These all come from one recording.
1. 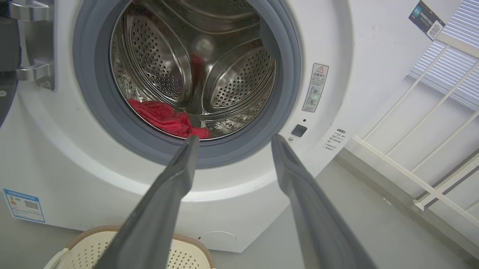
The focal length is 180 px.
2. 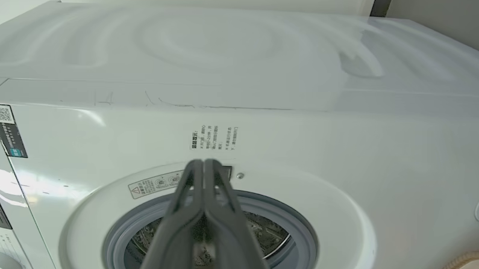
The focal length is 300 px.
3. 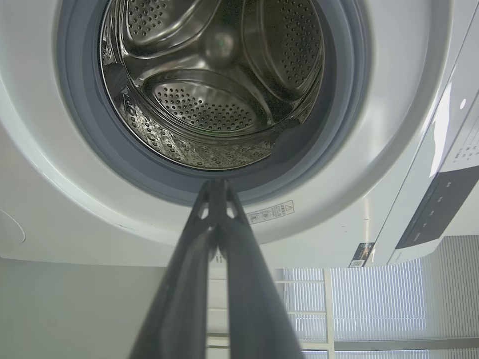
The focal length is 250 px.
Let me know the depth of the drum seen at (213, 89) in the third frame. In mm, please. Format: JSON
{"value_mm": 658}
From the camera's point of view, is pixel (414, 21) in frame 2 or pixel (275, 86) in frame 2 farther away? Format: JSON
{"value": "pixel (414, 21) in frame 2"}
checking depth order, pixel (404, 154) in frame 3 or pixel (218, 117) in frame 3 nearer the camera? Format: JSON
{"value": "pixel (404, 154) in frame 3"}
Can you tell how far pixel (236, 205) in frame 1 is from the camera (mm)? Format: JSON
{"value_mm": 428}
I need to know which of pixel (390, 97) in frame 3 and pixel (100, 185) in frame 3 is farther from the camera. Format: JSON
{"value": "pixel (100, 185) in frame 3"}
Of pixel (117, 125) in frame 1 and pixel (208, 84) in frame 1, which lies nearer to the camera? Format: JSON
{"value": "pixel (117, 125) in frame 1"}
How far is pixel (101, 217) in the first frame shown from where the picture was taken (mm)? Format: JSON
{"value_mm": 412}
